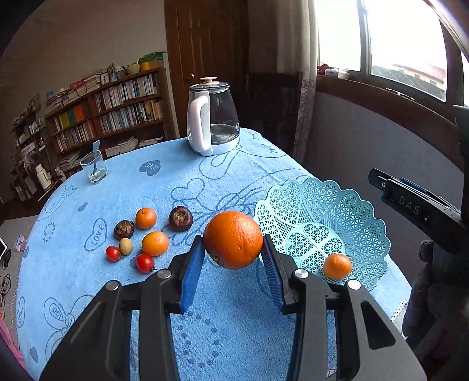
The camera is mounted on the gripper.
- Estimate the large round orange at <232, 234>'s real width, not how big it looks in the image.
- 0.035 m
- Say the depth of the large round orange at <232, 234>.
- 0.100 m
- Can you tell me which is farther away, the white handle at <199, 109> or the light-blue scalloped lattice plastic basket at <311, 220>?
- The white handle
